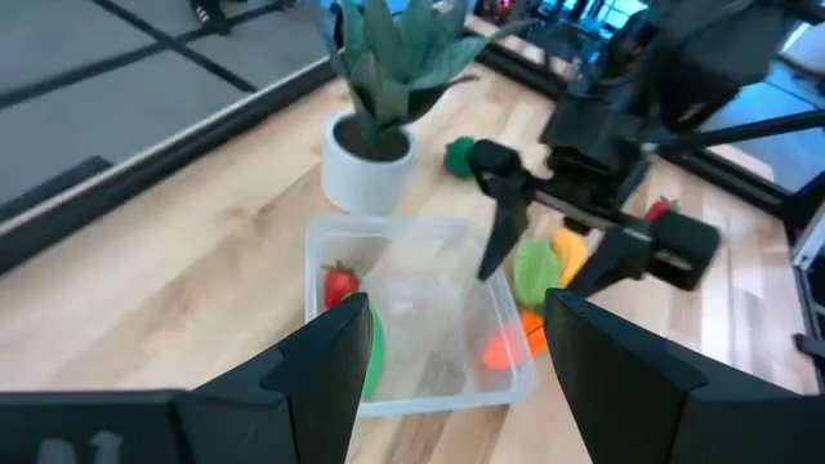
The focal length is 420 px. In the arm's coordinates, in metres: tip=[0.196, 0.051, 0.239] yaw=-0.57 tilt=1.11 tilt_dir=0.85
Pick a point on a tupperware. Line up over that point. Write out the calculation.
Tupperware: at (413, 322)
Spot straight below the gripper: below the picture
Error right in the picture ≈ 0.059 m
Error up in the picture ≈ 0.146 m
Picture right, in the arm's axes = (cos(yaw), sin(yaw)) = (cos(-0.57), sin(-0.57)) = (0.842, -0.540)
Picture up, in the arm's axes = (-sin(yaw), cos(yaw)) = (0.540, 0.842)
Move = error right · picture right + error up · picture up = 0.059 · (0.842, -0.540) + 0.146 · (0.540, 0.842) = (0.129, 0.091) m
Target = tip + move = (0.196, 0.051) + (0.129, 0.091) = (0.325, 0.142) m
Length of the move = √(0.129² + 0.091²) = 0.158 m
Lined up before the move (within 0.02 m)? 0.158 ≥ 0.02, so no
